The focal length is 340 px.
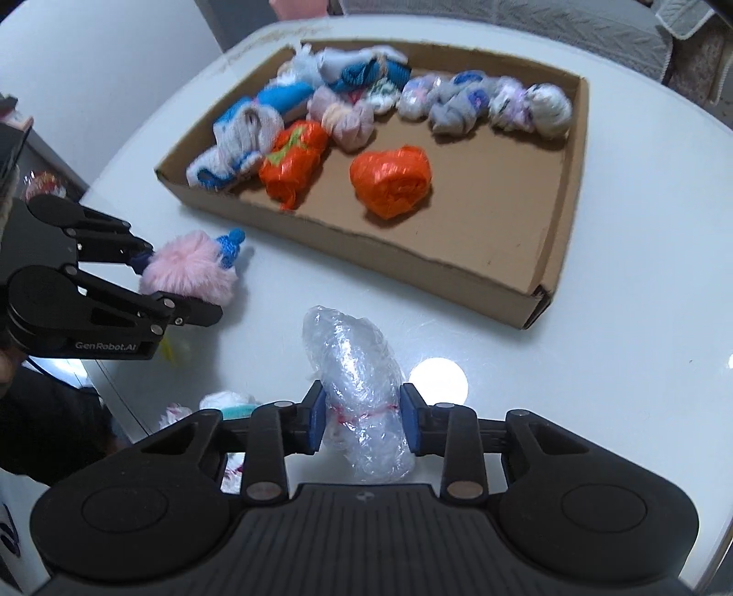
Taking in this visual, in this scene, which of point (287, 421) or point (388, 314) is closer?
point (287, 421)

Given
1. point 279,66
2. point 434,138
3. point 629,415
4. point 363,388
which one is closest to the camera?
point 363,388

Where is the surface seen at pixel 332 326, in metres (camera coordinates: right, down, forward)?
(-0.014, 0.002, 0.141)

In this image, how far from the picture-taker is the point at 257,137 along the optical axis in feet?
0.749

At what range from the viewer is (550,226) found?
0.609 feet

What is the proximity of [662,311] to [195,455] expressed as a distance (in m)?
0.246

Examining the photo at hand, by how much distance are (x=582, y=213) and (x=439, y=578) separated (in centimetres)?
23.4

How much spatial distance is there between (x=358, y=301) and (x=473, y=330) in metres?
0.071

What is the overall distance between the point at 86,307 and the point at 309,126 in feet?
0.657

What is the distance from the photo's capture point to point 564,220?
0.464 ft

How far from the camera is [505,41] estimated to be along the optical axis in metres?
0.285

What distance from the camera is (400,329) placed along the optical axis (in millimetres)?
200

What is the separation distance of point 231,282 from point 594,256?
232 millimetres

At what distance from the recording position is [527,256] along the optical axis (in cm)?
18.7

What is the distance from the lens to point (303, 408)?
10.5cm

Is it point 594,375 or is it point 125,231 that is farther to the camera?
point 125,231

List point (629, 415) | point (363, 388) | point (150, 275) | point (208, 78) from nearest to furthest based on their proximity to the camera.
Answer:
point (363, 388) → point (629, 415) → point (150, 275) → point (208, 78)

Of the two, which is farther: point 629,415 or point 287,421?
point 629,415

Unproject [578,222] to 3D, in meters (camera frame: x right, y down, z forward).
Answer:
(0.140, -0.065, 0.193)

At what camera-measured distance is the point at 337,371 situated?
5.22 inches

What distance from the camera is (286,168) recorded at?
0.748 feet

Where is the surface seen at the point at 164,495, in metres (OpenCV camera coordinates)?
(-0.038, 0.033, 0.050)

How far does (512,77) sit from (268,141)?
8.16 inches
